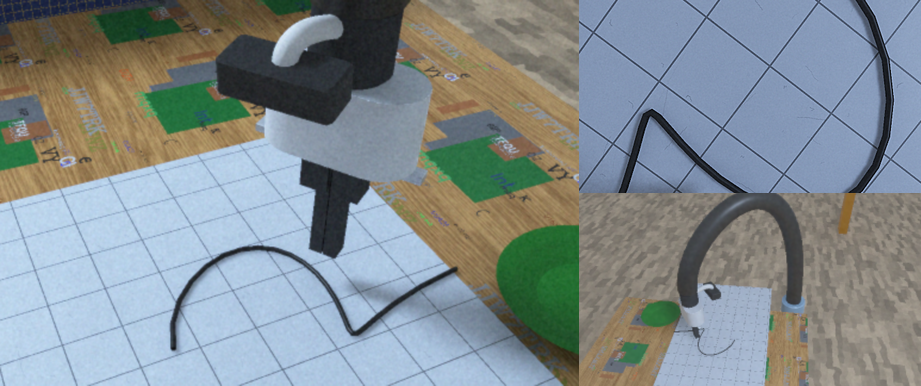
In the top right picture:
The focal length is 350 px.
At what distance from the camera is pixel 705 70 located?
0.594ft

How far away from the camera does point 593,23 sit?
177 mm

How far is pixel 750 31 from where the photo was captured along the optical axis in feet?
0.591

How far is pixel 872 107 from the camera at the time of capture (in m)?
0.185

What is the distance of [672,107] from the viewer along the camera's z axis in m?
0.182

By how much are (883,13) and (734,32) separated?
78mm

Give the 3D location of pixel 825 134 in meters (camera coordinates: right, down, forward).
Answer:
(0.040, 0.021, 0.186)

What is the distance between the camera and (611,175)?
7.21 inches

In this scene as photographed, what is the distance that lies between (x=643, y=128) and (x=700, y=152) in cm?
3.2

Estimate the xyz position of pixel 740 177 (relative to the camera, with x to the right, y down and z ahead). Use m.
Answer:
(-0.005, 0.043, 0.186)

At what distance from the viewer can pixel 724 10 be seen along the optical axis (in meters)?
0.179

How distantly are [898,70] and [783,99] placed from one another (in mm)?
62

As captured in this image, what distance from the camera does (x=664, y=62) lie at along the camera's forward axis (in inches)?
7.08

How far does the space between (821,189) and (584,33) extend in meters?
0.148

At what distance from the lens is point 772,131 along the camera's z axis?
185 mm

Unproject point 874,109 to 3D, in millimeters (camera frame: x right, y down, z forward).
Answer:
(66, 7, 186)
